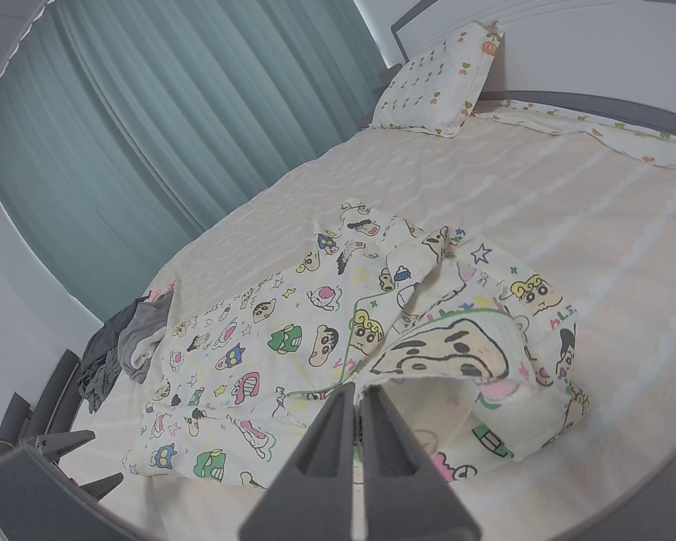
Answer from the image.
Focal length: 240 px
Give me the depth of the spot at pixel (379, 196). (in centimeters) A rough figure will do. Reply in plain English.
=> It's 47 cm away.
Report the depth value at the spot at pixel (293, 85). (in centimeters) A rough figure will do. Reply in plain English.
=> That's 123 cm.
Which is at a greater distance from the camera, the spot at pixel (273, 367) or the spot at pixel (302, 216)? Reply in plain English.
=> The spot at pixel (302, 216).
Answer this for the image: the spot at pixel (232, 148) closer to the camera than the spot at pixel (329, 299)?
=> nope
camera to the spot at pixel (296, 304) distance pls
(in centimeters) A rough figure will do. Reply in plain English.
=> Roughly 35 cm.
